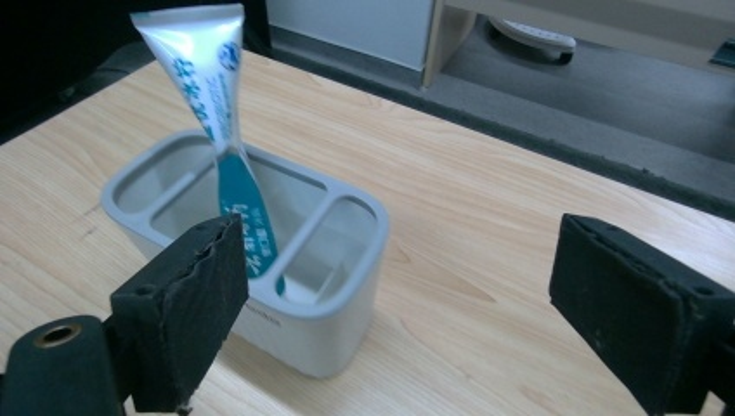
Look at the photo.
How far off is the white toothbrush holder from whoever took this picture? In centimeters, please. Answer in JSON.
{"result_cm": 16.4}
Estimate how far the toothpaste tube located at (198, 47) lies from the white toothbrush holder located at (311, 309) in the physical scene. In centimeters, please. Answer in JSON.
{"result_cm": 12.7}
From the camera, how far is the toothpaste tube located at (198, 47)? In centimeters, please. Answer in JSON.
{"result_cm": 16.7}
